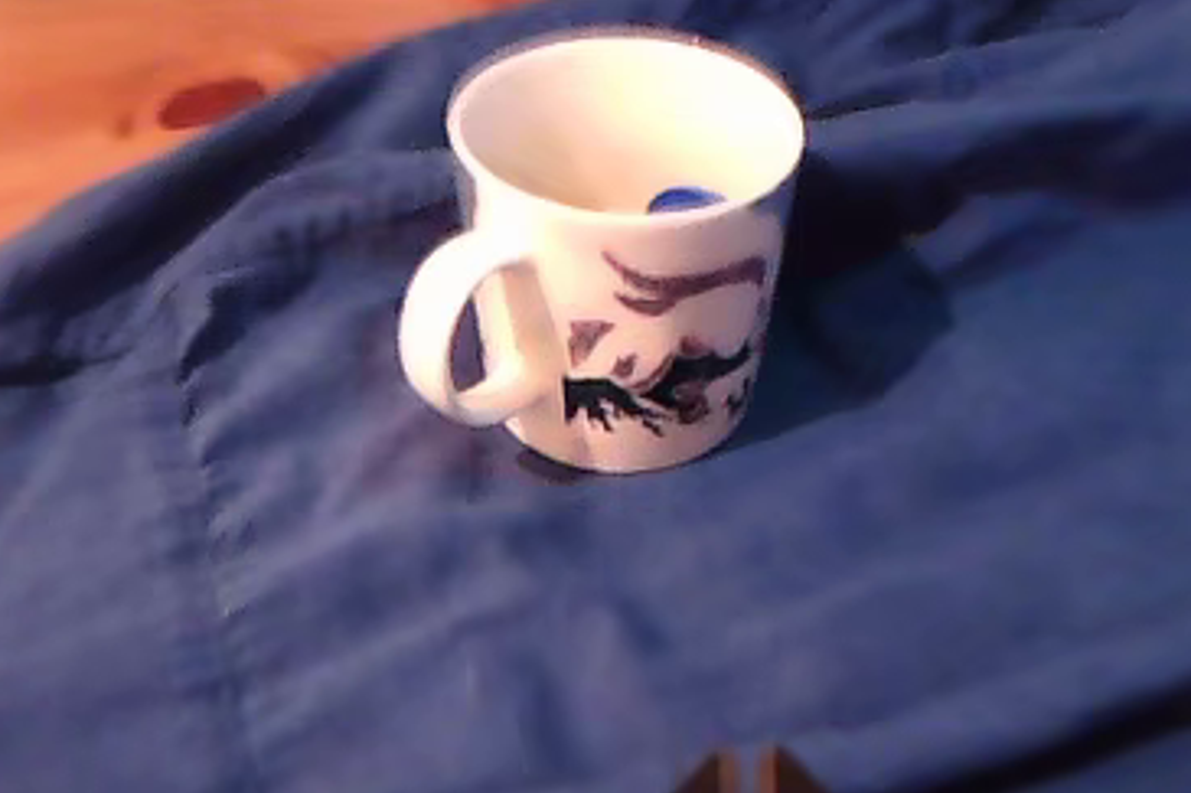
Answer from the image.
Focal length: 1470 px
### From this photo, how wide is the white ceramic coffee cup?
2.9 inches

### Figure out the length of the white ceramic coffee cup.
4.4 inches

